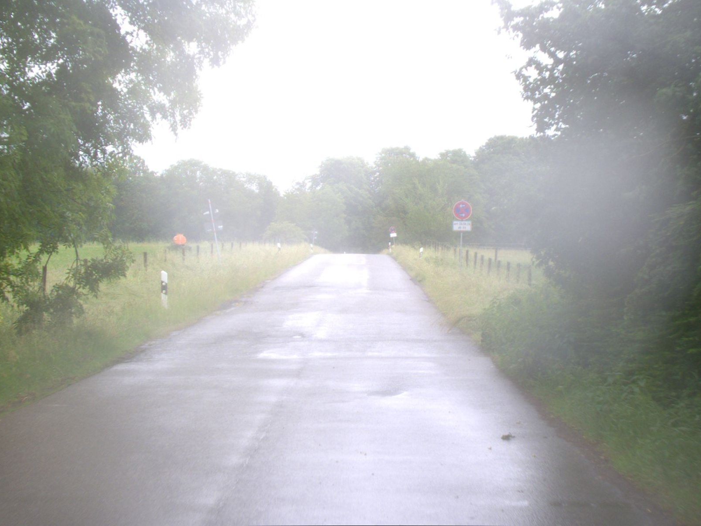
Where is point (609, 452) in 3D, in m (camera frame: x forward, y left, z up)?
(11.07, -1.91, -1.39)

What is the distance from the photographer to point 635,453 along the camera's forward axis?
1030 cm

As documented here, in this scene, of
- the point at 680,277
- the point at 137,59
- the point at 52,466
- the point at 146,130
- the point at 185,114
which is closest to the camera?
the point at 52,466

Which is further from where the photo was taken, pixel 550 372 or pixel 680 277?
pixel 550 372

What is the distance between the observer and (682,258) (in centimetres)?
1424

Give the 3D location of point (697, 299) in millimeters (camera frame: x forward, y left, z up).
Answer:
(12728, -2951, -307)

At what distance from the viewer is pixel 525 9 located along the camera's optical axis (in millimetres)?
13136

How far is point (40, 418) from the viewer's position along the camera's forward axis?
1318 centimetres

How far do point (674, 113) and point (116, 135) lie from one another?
9084 mm

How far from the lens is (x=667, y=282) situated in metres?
12.0

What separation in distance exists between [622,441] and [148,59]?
10.2m

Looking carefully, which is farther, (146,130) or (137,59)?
(146,130)

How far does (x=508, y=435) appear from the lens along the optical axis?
39.5 ft

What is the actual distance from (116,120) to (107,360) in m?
3.20

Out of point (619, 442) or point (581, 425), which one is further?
point (581, 425)

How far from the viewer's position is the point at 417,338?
23833 millimetres

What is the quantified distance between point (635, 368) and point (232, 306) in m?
22.7

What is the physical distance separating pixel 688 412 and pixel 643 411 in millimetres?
665

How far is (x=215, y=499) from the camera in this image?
8.94 meters

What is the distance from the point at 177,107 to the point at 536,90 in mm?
9583

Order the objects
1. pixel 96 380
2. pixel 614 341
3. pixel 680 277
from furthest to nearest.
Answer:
pixel 96 380
pixel 614 341
pixel 680 277

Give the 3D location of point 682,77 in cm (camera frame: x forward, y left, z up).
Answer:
(1354, -301, 166)

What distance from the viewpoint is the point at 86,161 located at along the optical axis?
20302 millimetres
